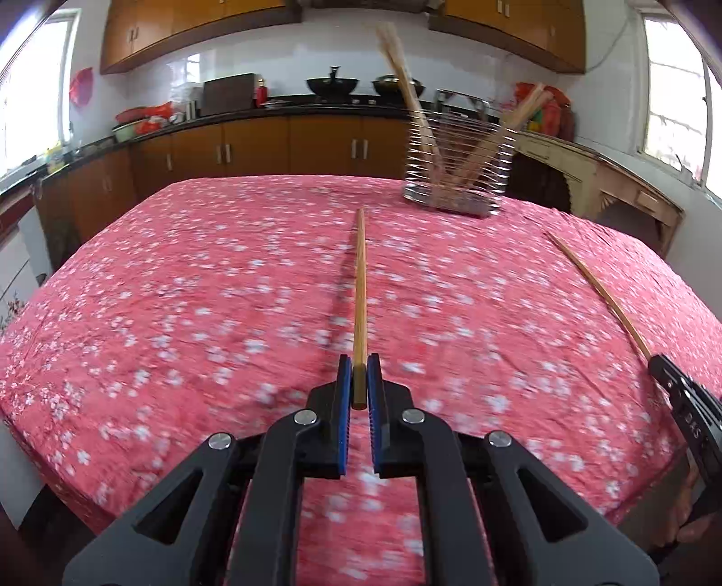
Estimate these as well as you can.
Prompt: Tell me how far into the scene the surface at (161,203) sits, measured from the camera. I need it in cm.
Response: 33.8 cm.

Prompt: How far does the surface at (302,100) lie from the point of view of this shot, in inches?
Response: 60.2 in.

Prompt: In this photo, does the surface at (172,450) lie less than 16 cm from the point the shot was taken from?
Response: Yes.

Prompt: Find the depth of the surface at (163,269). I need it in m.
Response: 0.202 m.

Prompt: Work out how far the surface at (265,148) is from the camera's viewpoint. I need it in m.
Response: 1.272 m.

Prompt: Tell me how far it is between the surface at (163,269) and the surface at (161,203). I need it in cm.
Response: 22.7 cm.

